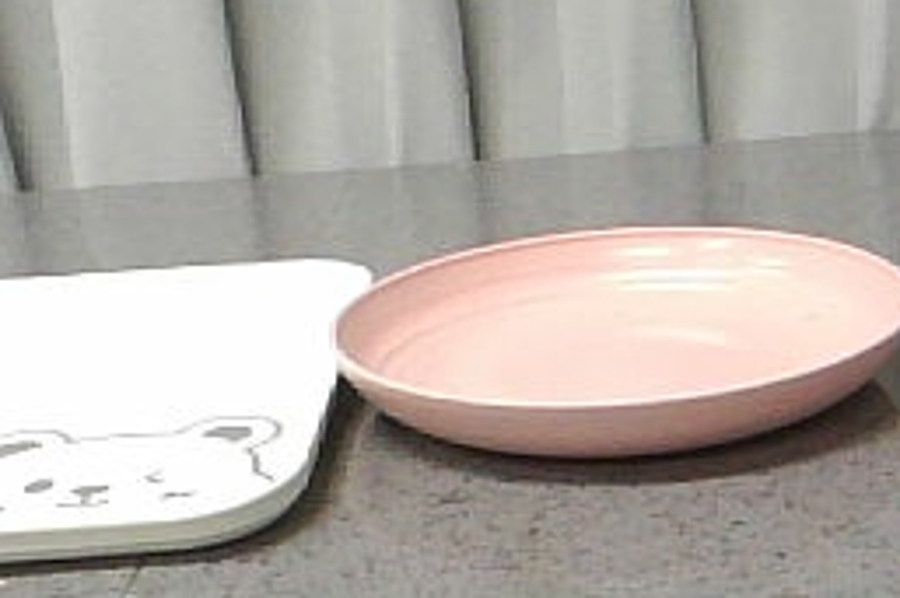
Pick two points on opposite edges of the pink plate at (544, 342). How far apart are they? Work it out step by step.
Real size: about 18.8 cm
Edge pixels: (337, 342), (894, 342)
Size in the image = 894 - 337 = 557 px
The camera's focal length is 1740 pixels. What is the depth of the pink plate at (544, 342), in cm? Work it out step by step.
Depth = focal length * real size / size in the image = 1740 * 18.8 / 557 = 58.7 cm
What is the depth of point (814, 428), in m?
0.542
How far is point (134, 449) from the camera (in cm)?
55.9
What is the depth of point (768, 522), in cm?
47.9
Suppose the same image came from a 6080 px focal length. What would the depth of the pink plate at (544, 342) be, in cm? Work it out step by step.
Depth = focal length * real size / size in the image = 6080 * 18.8 / 557 = 205.2 cm
